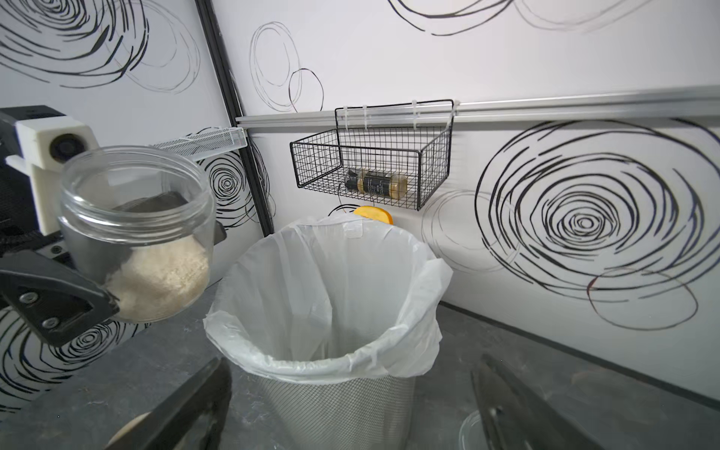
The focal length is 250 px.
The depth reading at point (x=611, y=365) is 46.3 centimeters.
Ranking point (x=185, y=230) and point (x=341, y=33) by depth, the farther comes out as point (x=341, y=33).
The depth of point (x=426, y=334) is 26.4 centimeters.
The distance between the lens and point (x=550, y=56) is 36.5 centimeters.
